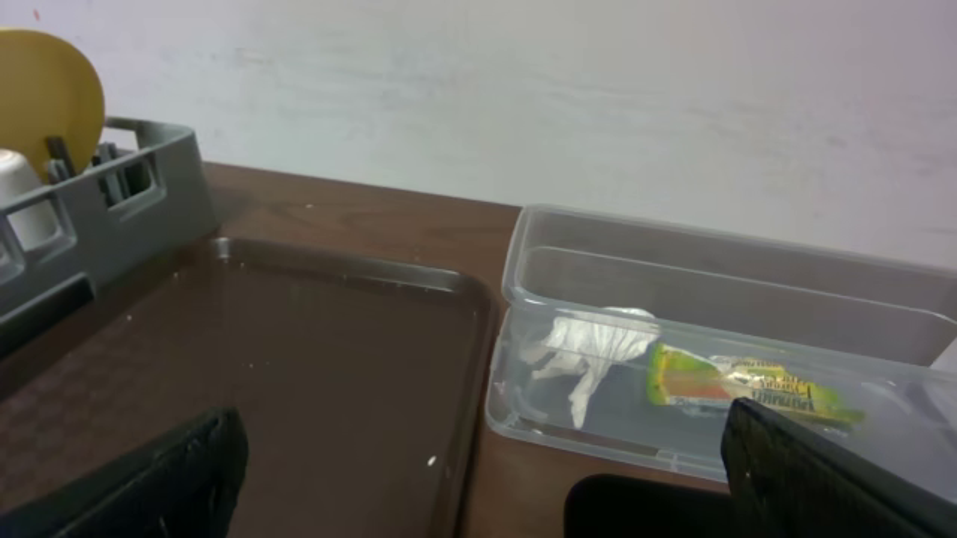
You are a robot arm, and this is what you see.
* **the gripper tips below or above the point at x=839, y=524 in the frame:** above
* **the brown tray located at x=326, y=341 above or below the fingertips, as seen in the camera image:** above
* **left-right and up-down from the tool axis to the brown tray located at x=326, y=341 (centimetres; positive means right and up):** -11, -13
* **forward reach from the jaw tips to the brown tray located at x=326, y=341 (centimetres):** 24
